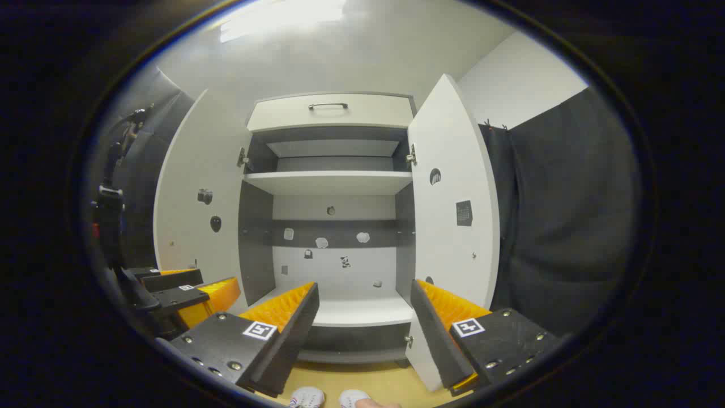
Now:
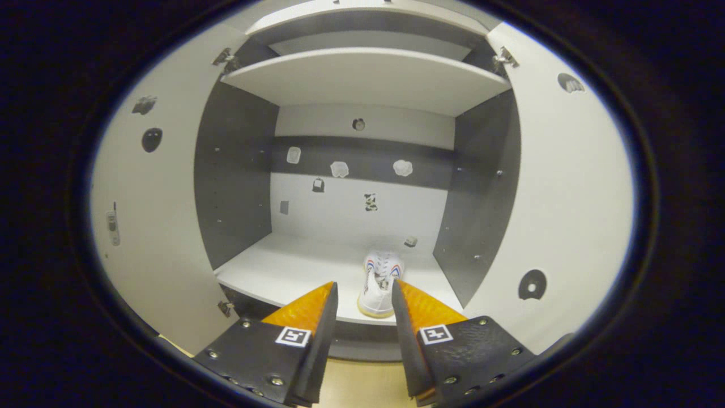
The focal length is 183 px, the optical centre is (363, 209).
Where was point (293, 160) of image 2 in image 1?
[288, 237]
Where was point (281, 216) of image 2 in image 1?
[282, 276]
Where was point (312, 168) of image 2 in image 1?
[303, 242]
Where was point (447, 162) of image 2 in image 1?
[392, 229]
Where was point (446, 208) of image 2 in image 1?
[396, 258]
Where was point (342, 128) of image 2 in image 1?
[320, 214]
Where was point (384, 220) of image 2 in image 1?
[356, 272]
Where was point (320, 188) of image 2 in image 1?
[310, 256]
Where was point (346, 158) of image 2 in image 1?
[325, 235]
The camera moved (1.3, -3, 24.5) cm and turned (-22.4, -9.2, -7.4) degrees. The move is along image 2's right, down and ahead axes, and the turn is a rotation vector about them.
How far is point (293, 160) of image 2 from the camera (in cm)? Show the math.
Same point in image 1: (288, 237)
Lens distortion: too large to triangulate
Depth by eye ≈ 47.3 cm
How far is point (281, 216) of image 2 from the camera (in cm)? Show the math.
Same point in image 1: (282, 276)
Lens distortion: too large to triangulate
Depth by eye ≈ 51.5 cm
